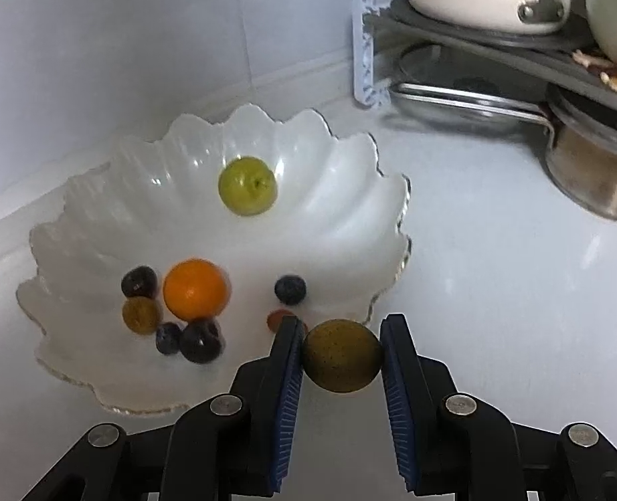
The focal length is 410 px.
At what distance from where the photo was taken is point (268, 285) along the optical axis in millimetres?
302

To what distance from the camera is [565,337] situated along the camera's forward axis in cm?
24.7

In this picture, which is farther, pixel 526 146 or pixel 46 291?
pixel 526 146

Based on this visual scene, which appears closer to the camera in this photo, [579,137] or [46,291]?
[46,291]

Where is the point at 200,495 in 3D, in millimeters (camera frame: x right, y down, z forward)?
(-17, 38, 55)

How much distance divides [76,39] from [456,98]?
0.368m

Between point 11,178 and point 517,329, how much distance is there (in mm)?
474

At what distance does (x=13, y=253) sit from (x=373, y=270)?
1.234 ft

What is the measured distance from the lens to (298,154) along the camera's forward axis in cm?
35.1

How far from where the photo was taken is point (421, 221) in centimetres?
34.2

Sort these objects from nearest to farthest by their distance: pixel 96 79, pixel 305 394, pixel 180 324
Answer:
pixel 305 394
pixel 180 324
pixel 96 79

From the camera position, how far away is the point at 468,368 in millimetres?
246

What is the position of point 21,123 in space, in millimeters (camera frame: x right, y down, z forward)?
(-281, -114, 315)

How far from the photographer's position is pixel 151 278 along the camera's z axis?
0.290 meters

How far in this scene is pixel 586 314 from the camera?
0.256m

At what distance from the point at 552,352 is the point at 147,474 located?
10.39 inches

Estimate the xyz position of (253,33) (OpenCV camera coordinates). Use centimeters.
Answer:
(-6.4, -23.4, 40.3)

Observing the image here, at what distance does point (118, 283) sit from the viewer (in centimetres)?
30.7

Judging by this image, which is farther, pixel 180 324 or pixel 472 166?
pixel 472 166

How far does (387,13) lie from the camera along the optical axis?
0.377m

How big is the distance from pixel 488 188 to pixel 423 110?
0.163m

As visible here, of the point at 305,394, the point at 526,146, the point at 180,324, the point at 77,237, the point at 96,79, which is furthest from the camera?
the point at 526,146

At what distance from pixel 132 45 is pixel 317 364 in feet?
1.201
